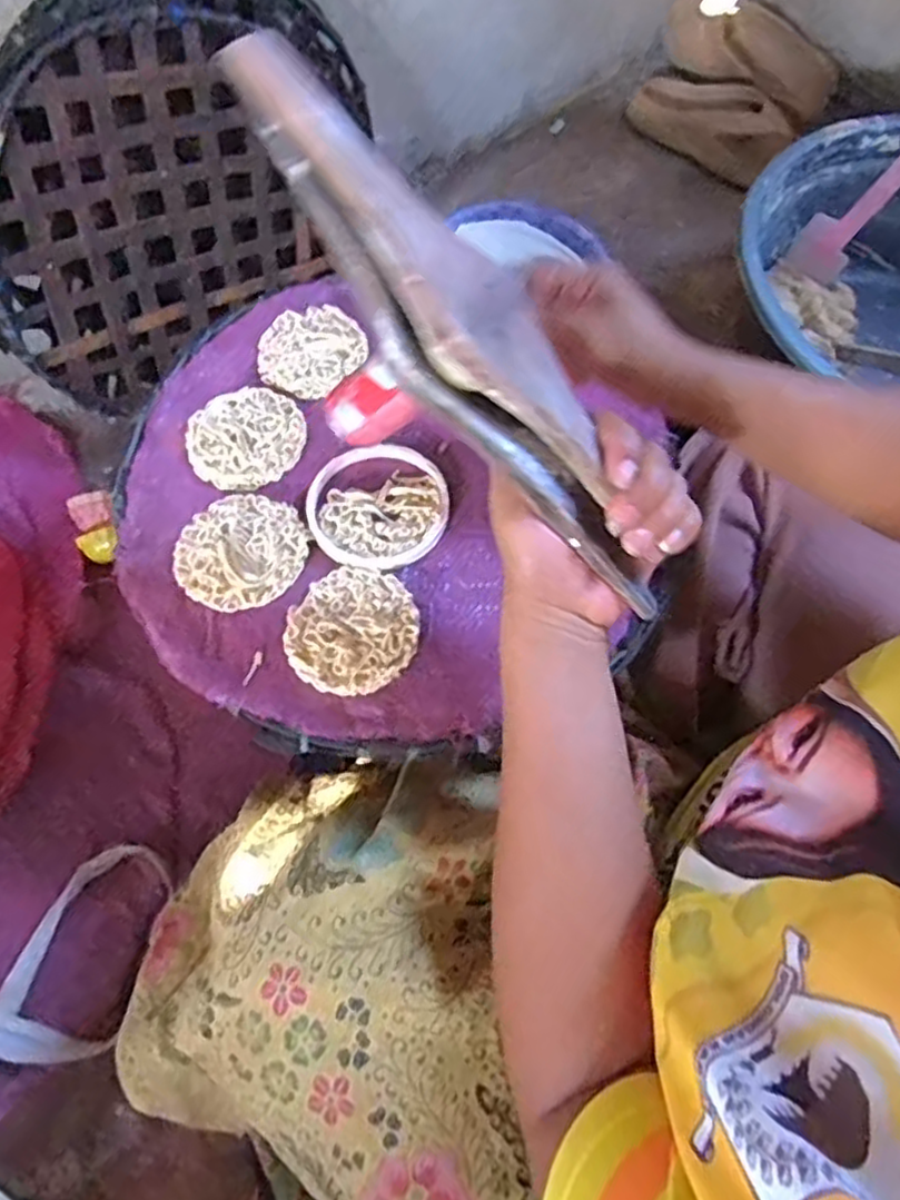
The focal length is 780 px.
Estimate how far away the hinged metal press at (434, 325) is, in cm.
32.6
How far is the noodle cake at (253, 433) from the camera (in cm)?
52.0
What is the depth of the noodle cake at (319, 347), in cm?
55.7
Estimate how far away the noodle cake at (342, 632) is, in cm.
45.6
